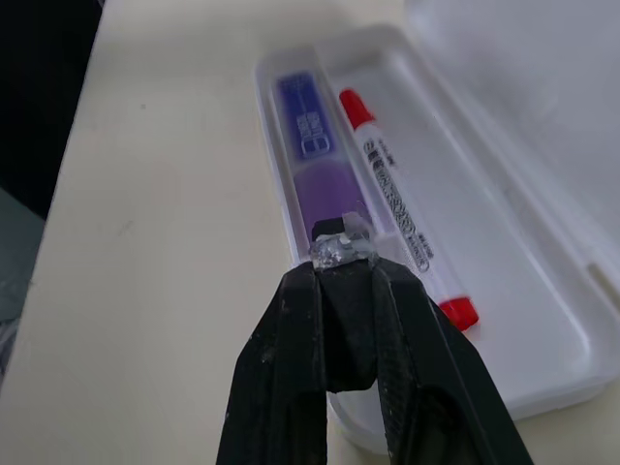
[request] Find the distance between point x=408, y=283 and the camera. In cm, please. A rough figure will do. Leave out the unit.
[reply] 8
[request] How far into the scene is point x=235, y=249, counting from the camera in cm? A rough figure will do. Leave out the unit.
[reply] 17
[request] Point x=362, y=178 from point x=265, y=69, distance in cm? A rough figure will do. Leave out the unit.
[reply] 11
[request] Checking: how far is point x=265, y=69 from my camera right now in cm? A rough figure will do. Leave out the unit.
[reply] 23
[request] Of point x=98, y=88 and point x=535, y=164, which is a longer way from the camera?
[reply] point x=98, y=88
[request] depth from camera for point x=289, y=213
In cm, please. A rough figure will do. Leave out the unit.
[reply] 17
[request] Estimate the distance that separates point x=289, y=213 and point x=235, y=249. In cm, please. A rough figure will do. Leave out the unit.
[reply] 3
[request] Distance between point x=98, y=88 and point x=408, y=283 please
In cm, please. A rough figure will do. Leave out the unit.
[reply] 26
